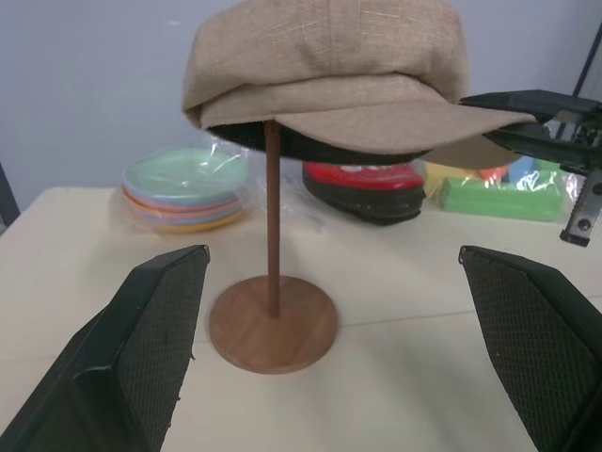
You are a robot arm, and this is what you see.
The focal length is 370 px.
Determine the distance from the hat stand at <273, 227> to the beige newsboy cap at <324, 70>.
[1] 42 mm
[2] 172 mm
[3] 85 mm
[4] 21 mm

[2]

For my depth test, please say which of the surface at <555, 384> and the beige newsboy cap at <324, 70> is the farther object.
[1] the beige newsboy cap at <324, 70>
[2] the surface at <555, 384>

[1]

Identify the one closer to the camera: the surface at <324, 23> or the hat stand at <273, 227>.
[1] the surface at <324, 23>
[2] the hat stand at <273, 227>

[1]

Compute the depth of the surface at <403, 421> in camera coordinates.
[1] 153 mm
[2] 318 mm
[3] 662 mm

[2]

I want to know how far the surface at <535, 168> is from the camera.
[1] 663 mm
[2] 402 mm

[1]

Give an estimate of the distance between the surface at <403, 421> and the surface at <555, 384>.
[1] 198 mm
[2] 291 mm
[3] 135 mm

[2]

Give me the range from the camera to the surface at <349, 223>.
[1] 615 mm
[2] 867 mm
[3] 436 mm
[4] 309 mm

[1]

